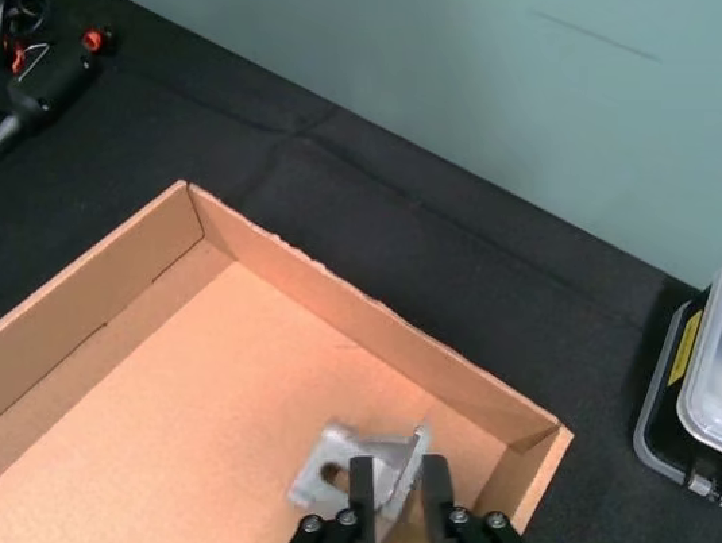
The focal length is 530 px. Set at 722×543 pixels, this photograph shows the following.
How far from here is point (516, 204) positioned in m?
0.301

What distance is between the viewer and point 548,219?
0.973ft

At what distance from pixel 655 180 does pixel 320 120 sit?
0.381m

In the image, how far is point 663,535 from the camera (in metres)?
0.211

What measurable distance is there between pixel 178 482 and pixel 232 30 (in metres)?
0.718

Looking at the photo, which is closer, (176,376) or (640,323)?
(176,376)

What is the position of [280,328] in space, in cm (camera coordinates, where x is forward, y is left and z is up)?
(25.2, 3.9, -2.7)

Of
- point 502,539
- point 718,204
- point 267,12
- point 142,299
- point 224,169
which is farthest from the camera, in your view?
point 267,12

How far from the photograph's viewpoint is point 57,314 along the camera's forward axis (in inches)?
8.72

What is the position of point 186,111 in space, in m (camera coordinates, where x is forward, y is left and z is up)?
(0.333, 0.109, 0.100)

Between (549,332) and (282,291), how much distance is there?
0.435 ft

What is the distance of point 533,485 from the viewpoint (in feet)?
0.592

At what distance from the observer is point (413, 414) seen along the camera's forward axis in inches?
9.18

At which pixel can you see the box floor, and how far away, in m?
(170,420), 0.225 m

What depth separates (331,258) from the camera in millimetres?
278

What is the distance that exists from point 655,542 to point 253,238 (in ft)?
0.693

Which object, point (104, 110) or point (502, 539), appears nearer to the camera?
point (502, 539)

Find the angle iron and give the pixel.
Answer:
(343, 461)

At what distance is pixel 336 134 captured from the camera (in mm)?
325
